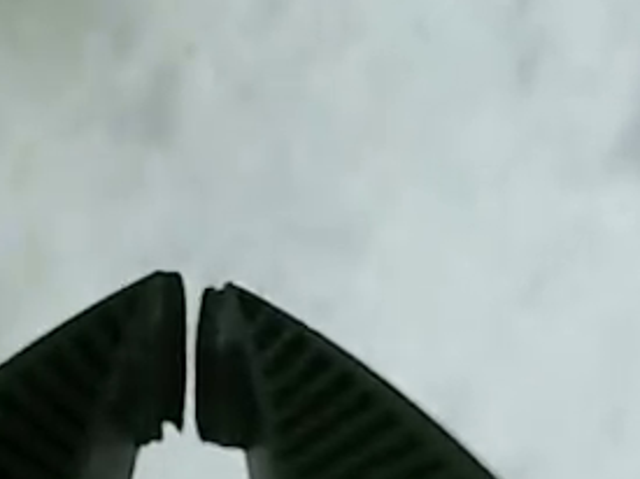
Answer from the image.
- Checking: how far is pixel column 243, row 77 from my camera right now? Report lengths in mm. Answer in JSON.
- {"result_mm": 176}
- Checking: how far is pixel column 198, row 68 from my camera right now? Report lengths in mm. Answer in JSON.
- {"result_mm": 175}
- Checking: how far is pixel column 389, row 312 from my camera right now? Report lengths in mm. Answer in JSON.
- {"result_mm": 187}
